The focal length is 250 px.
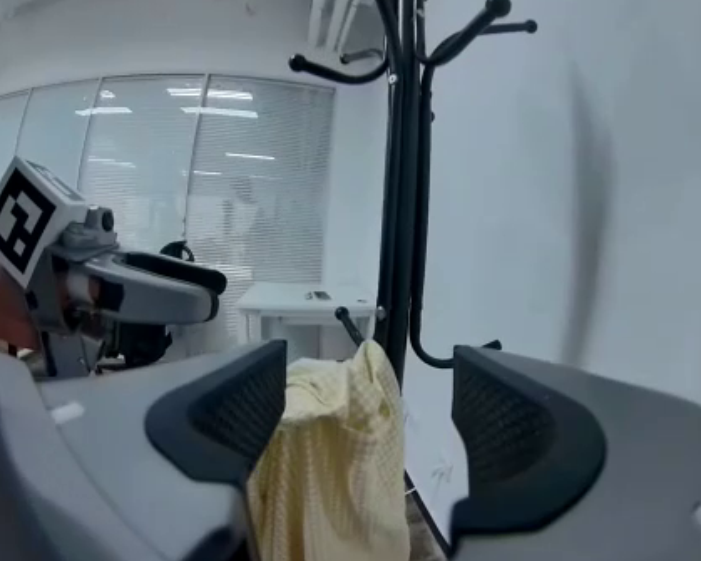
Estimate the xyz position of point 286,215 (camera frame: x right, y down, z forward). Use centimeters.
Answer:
(-48.5, -47.9, 182.3)

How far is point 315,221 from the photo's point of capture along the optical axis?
6.132ft

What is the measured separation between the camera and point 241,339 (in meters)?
1.435

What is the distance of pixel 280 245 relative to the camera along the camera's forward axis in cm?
186.7

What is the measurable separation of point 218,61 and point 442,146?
1.989 metres

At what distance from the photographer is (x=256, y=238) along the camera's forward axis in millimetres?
1826

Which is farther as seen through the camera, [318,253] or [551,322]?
[318,253]

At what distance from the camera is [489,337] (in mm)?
620

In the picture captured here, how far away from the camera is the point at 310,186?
180.1cm

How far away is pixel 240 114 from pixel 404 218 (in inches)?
78.63

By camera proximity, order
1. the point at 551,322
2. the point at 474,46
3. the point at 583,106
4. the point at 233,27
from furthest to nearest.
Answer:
the point at 233,27, the point at 474,46, the point at 551,322, the point at 583,106

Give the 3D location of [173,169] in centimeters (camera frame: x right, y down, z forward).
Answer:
(-139.1, -77.8, 160.1)

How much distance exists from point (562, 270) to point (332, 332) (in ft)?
5.986

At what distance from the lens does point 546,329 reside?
0.445 metres

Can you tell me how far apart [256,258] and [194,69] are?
1635 millimetres

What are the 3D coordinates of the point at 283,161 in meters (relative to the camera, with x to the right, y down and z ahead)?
(-0.522, -0.876, 1.723)

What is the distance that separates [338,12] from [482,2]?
1321 mm

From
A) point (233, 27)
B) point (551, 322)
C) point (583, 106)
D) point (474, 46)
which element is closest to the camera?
point (583, 106)

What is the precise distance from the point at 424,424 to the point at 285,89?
7.550 feet

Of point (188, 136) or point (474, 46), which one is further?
point (188, 136)

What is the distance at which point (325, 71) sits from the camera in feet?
0.734

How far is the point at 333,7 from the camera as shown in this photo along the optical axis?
1096 millimetres
